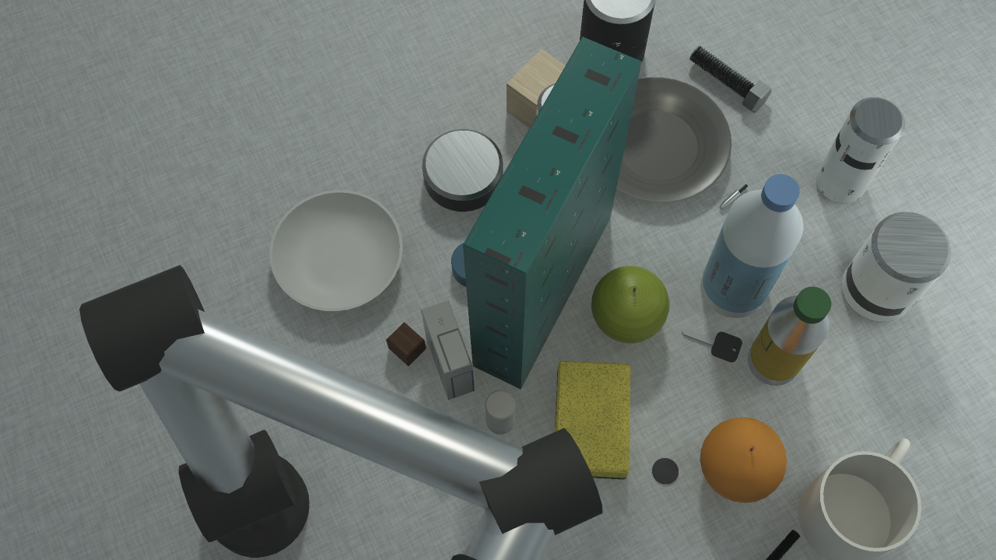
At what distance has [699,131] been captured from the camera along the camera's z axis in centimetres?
121.7

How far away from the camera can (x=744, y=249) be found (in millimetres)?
1003

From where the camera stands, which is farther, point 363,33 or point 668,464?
point 363,33

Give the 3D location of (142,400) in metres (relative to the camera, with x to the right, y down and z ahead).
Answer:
(-0.352, 0.119, 1.110)

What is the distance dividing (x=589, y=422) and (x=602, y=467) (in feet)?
0.14

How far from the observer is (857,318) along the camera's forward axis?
1.14 m

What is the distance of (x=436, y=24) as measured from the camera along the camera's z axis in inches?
50.45

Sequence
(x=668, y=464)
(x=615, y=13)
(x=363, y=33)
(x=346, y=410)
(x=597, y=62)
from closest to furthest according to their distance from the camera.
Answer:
(x=346, y=410), (x=597, y=62), (x=668, y=464), (x=615, y=13), (x=363, y=33)

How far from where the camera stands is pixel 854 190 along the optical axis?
1157 millimetres

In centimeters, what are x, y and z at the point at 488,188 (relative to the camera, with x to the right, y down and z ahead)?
(-1.0, -9.5, 116.2)

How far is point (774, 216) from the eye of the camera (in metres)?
0.97

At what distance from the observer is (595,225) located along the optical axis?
3.603ft

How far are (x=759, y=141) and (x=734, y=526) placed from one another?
16.58 inches

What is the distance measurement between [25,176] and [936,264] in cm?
93.8

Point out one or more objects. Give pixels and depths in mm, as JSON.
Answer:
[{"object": "block", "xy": [406, 344], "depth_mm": 1101}, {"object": "can", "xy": [896, 266], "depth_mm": 1042}]

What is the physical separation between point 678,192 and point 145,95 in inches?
23.52

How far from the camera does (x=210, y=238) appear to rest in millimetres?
1178

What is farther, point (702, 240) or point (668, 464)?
point (702, 240)
